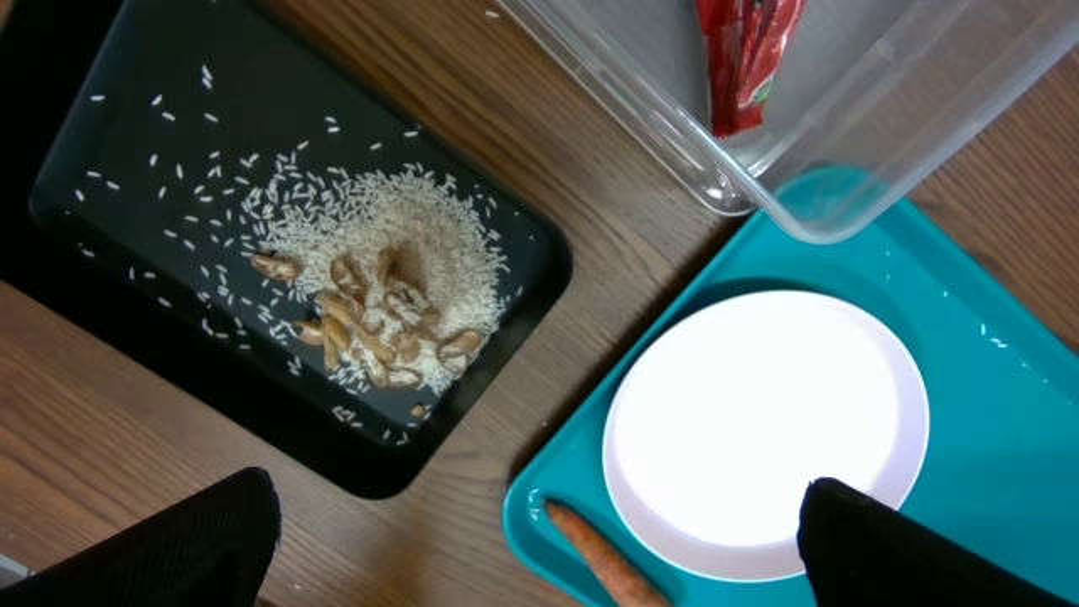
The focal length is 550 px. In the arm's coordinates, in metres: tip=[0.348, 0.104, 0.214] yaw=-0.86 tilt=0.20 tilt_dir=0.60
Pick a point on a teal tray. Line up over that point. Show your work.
Teal tray: pixel (995, 496)
Spot straight below the gripper: (531, 268)
Offset right in the image ≈ 0.296 m
Offset up in the image ≈ -0.147 m
Image right, in the arm's axes = (cos(yaw), sin(yaw)) = (cos(-0.86), sin(-0.86)) = (0.652, -0.758)
Image up, in the arm's axes = (-sin(yaw), cos(yaw)) = (0.758, 0.652)
Move = offset right × image right + offset up × image up = 0.296 × (0.652, -0.758) + (-0.147) × (0.758, 0.652) = (0.082, -0.320) m
Goal = tip + move = (0.348, 0.104) + (0.082, -0.320) = (0.430, -0.216) m
Length of the move = √(0.082² + (-0.320)²) = 0.330 m
Lined up already (within 0.02 m)? 0.330 ≥ 0.02, so no
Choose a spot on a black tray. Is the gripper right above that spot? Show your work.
Black tray: pixel (152, 39)
Spot straight below the gripper: (531, 268)
Offset right in the image ≈ -0.191 m
Offset up in the image ≈ 0.117 m
Image right, in the arm's axes = (cos(yaw), sin(yaw)) = (cos(-0.86), sin(-0.86)) = (0.652, -0.758)
Image up, in the arm's axes = (-sin(yaw), cos(yaw)) = (0.758, 0.652)
Move = offset right × image right + offset up × image up = -0.191 × (0.652, -0.758) + 0.117 × (0.758, 0.652) = (-0.036, 0.221) m
Goal = tip + move = (0.348, 0.104) + (-0.036, 0.221) = (0.312, 0.325) m
Length of the move = √((-0.036)² + 0.221²) = 0.224 m
Lined up (within 0.02 m)? 0.224 ≥ 0.02, so no
